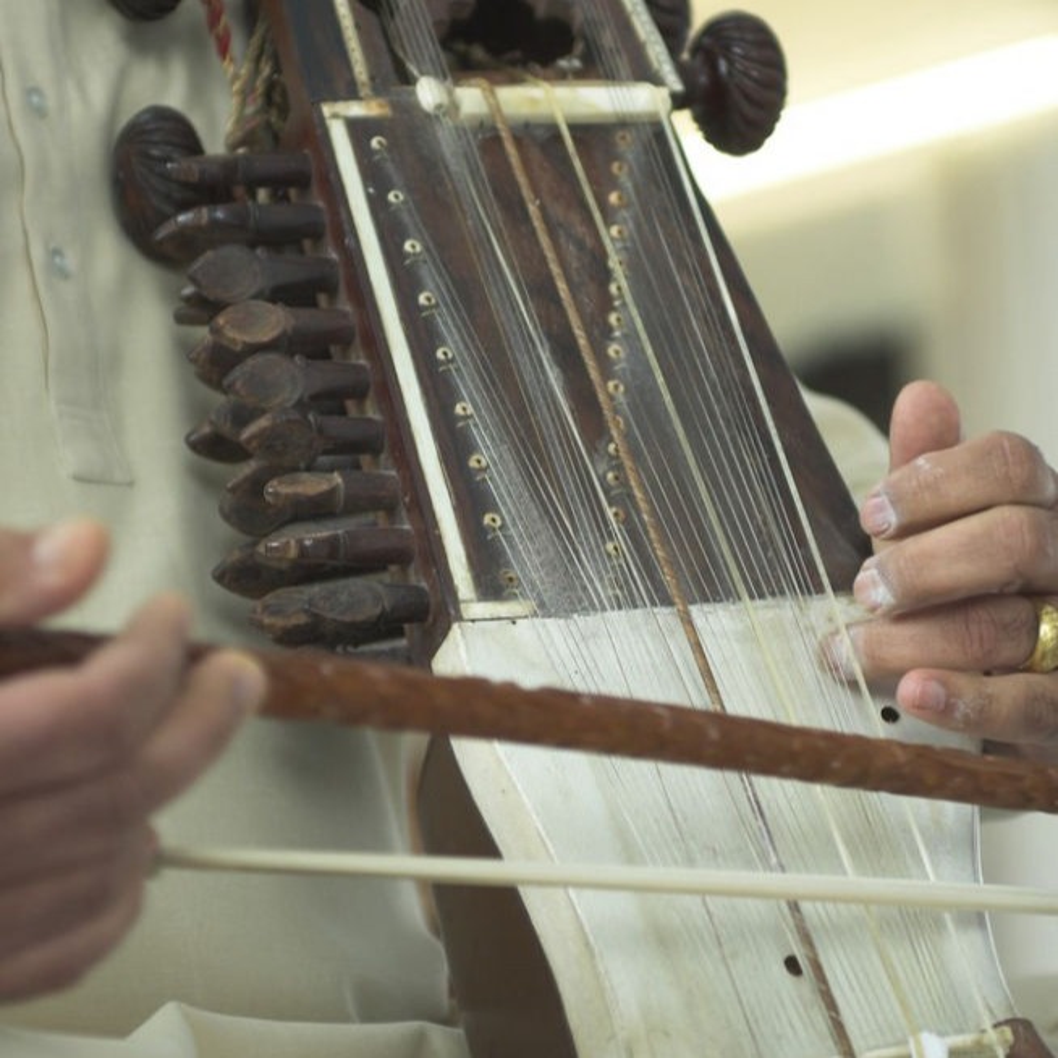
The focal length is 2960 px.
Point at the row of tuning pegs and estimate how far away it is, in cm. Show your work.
Pixel: (287, 410)
Edges: (224, 157), (350, 643)
Apparent size = sqrt((350 - 224)^2 + (643 - 157)^2) = 502 px
True size: about 15.0 cm
Distance = focal length * true size / apparent size = 2960 * 15.0 / 502 = 88.4 cm
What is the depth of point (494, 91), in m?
0.936
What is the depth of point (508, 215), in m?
0.917
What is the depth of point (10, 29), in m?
0.945
